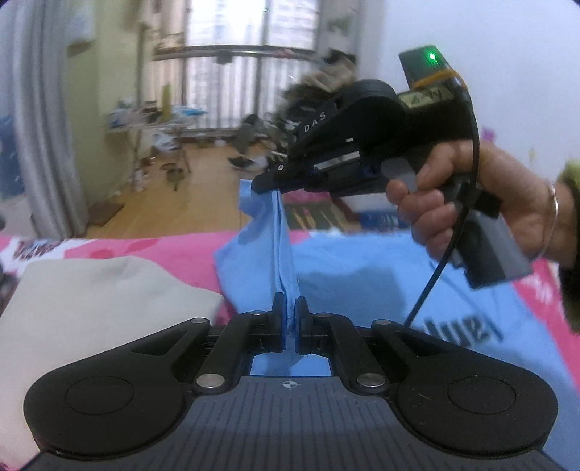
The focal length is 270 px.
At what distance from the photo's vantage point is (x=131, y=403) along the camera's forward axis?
48 millimetres

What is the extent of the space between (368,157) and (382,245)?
26.5 cm

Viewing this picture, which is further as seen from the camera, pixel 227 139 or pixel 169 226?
pixel 227 139

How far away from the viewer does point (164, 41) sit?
77.55 inches

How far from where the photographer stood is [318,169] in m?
0.222

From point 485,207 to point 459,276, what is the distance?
11.86 inches

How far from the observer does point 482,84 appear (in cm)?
101.5

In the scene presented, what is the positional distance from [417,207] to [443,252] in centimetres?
3.3

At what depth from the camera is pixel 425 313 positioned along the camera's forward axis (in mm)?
308

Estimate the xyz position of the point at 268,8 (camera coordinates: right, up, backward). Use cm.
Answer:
(-24.2, 234.1, -200.9)

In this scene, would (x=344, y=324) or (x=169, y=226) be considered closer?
(x=344, y=324)

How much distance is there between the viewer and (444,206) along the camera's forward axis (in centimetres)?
14.8

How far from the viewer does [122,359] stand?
0.212 feet

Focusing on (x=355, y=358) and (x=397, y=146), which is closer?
(x=355, y=358)

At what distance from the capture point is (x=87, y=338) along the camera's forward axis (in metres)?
0.166

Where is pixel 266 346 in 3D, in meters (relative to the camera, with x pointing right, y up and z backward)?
(-0.010, -0.043, -0.101)

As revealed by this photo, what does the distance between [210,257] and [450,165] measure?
30.7 centimetres

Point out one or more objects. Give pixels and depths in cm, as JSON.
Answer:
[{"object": "pink flowered bed cover", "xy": [174, 246], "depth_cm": 36.5}, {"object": "light blue T-shirt", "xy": [363, 268], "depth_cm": 37.2}, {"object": "cluttered table", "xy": [152, 120], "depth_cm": 140.0}, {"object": "cream folded garment", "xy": [91, 308], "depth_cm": 19.1}]
